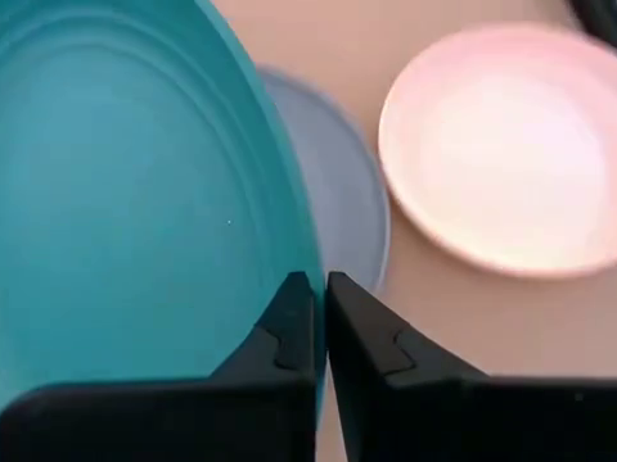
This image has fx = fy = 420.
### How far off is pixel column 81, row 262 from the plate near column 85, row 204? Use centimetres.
~2.2 cm

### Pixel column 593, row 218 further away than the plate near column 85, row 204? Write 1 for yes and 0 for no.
1

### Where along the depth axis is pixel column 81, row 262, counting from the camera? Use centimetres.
~15.0 cm

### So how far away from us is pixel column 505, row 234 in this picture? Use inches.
~11.3 in

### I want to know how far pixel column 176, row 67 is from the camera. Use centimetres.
~12.4 cm

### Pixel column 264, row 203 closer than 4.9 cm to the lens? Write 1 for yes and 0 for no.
0

